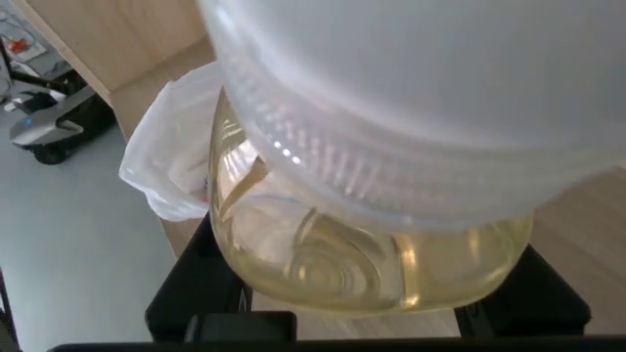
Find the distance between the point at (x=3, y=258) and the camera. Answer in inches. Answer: 55.7
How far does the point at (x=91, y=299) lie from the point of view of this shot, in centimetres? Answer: 122.1
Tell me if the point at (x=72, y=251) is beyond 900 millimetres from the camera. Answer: Yes
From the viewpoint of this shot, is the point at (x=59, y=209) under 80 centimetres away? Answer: No
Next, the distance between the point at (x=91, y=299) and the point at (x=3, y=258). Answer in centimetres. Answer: 57.2
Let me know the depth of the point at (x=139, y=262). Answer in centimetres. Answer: 128.5
